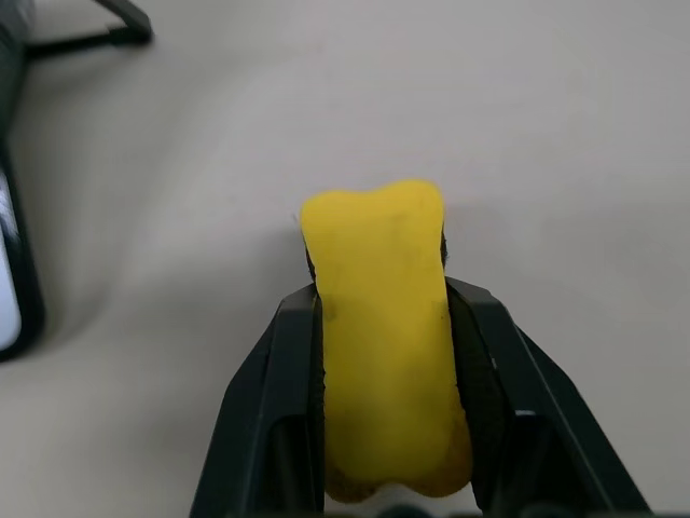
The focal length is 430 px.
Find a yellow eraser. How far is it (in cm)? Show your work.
Pixel: (383, 325)
Endpoints: (370, 191), (401, 484)
Span in pixels = sqrt((401 - 370)**2 + (484 - 191)**2) = 295 px
Physical span ~ 6.2 cm
Depth = focal length * physical span / span in pixels = 430 * 6.2 / 295 = 9.0 cm
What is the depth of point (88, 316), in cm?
11.6
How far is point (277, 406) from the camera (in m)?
0.061
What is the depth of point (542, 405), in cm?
6.2
